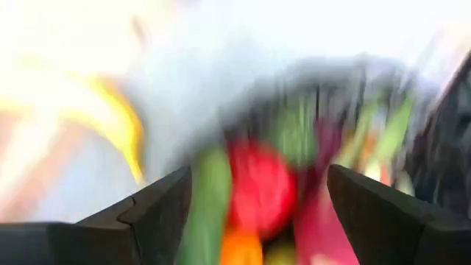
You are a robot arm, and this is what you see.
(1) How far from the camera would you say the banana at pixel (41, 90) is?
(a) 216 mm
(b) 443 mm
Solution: (a) 216 mm
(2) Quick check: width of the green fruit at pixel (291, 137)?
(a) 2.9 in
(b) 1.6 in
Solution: (b) 1.6 in
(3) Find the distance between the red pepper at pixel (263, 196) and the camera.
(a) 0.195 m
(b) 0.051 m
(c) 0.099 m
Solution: (a) 0.195 m
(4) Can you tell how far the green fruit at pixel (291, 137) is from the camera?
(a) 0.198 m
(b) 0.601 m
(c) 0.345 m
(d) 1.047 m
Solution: (a) 0.198 m
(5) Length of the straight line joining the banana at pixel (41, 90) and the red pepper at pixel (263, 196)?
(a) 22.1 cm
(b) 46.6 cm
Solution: (a) 22.1 cm
